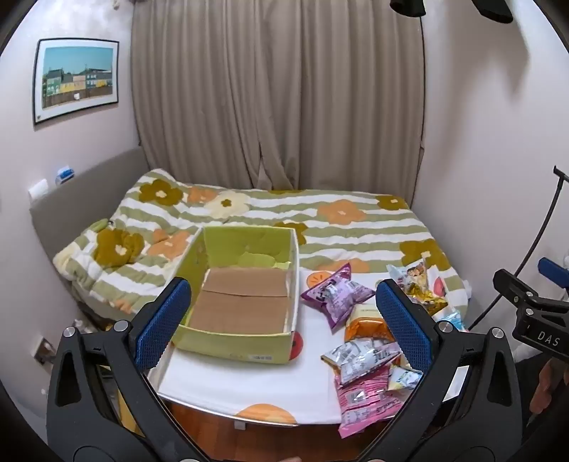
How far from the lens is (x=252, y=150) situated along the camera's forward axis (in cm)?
132.3

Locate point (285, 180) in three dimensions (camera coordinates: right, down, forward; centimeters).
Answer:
(-0.5, -26.3, 142.7)

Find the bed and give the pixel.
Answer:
(356, 227)

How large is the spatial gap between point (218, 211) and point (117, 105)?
3.486ft

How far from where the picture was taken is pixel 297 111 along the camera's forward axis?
123.3cm

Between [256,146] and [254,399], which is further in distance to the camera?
[256,146]

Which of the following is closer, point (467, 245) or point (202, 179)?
point (467, 245)

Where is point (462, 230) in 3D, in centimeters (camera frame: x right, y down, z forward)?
(87.8, 4.8, 84.7)

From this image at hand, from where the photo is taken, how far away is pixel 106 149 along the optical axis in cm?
98.5

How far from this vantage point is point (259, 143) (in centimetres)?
129.9

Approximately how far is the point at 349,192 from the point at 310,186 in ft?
0.903

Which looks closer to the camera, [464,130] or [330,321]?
[330,321]

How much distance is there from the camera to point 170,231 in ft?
3.416

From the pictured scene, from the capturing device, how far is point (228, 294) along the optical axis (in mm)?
512

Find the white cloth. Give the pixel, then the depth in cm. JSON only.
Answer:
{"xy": [249, 384], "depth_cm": 31.7}

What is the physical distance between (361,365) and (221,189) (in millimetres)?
1364

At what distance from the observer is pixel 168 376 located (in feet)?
1.023

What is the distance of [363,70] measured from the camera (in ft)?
3.515

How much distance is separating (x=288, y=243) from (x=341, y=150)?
969 mm
